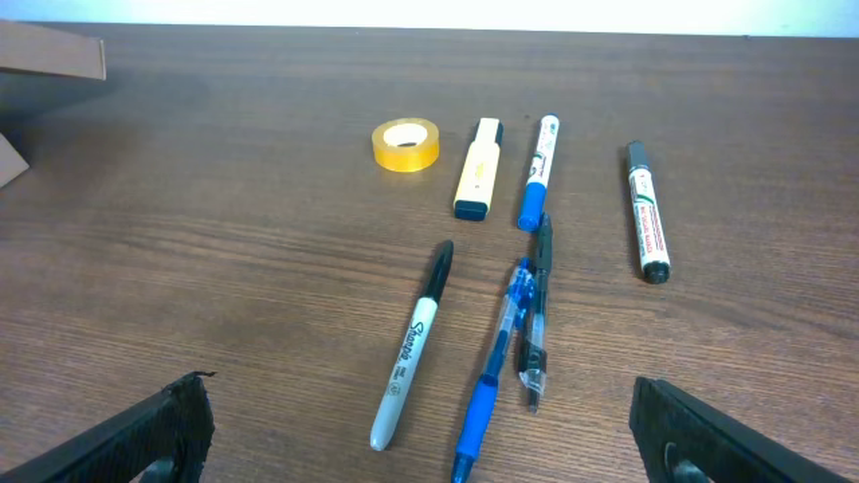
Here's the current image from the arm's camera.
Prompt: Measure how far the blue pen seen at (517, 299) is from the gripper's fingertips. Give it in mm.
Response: 173 mm

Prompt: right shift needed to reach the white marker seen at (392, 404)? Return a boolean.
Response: false

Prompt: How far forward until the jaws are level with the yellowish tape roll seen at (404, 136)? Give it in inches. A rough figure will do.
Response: 12 in

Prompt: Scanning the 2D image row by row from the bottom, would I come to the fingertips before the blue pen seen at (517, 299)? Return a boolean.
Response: true

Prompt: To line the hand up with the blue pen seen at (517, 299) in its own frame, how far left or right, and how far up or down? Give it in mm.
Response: 53 mm right, 69 mm down

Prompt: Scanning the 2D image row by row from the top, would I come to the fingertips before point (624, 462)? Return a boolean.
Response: true

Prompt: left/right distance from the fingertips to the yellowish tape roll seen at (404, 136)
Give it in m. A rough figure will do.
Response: 0.02 m left

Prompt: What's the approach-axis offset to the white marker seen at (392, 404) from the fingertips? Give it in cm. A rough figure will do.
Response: 9 cm

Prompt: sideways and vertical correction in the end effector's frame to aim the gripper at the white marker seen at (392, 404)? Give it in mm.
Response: 17 mm left, 95 mm down

